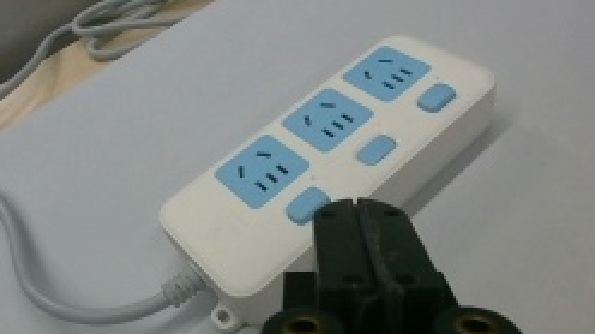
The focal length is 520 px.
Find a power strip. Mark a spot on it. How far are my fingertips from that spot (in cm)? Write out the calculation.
Where the fingertips would meet: at (358, 241), depth ≈ 11.4 cm
Power strip: at (334, 167), depth ≈ 23.6 cm
Forward = object depth - fingertip depth = 23.6 - 11.4 = 12.2 cm
Right of the fingertips ≈ 0.0 cm
Down from the fingertips ≈ -2.6 cm
Straight-line distance = √(forward² + right² + down²) = √(12.2² + 0.0² + (-2.6)²) = 12.5 cm
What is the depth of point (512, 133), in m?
0.271
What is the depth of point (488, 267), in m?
0.224
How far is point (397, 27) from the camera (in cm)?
34.7
